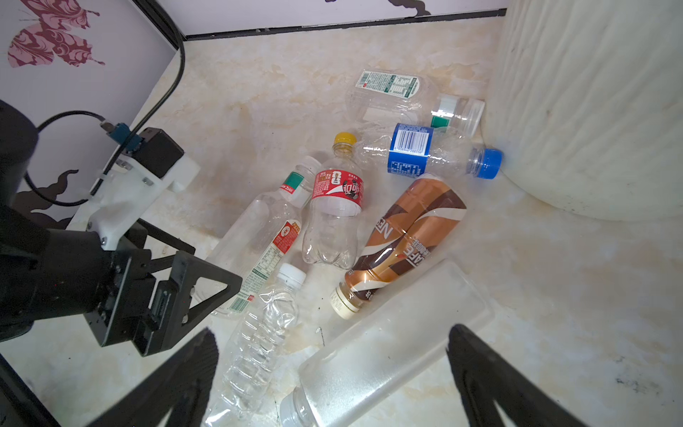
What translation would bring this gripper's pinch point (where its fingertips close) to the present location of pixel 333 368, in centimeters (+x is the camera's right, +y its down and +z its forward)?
(0.3, 8.3, 11.2)

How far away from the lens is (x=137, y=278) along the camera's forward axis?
0.562ft

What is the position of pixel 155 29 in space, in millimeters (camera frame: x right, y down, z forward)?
(-456, -420, 621)

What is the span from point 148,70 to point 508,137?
80.2cm

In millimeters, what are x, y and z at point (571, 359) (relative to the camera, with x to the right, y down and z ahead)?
(206, 126, 205)

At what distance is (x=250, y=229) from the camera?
0.942 feet

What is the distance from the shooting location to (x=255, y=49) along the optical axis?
51.6 cm

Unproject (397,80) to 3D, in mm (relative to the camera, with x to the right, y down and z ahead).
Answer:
(81, -141, 294)

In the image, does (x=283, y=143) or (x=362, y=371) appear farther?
(x=283, y=143)

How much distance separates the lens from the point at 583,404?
7.63 inches

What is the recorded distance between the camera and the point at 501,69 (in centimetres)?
21.8

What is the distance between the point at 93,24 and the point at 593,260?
91.6 centimetres

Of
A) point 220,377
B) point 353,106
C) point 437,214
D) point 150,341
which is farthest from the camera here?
point 353,106

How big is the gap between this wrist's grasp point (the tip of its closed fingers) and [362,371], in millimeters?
135

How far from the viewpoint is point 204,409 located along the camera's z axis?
0.281 ft

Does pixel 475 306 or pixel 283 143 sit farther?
pixel 283 143

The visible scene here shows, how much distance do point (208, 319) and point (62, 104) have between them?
1.810 ft

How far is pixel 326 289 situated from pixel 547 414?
247mm

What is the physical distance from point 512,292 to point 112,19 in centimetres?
88.1

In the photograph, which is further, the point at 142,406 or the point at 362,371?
the point at 362,371

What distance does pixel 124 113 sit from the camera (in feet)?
1.95

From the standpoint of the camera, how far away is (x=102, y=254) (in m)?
0.18

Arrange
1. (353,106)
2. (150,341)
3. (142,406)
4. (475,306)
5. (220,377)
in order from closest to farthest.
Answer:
(142,406) < (150,341) < (475,306) < (220,377) < (353,106)

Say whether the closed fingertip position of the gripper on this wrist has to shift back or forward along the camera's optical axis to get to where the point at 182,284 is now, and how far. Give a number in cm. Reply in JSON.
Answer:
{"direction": "forward", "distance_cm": 8.3}

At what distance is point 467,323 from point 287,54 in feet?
1.65

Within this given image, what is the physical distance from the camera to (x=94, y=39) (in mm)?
526

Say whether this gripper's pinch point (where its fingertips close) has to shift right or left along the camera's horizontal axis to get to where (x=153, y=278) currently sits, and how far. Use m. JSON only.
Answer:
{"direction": "left", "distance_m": 0.133}
